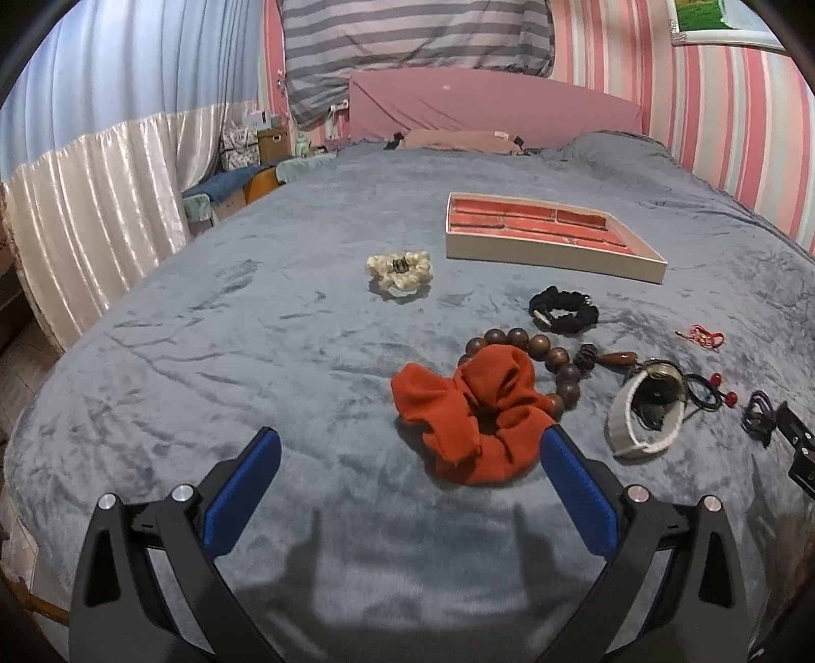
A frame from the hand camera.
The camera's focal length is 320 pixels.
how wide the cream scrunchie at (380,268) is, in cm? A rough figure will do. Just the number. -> 6
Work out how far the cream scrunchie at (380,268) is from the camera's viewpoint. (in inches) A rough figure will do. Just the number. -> 12
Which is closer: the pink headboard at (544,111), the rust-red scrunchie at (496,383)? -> rust-red scrunchie
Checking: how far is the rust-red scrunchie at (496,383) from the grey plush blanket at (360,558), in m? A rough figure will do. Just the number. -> 0.12
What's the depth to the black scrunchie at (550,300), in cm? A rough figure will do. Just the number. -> 28
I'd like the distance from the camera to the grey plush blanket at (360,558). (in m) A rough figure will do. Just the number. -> 0.13
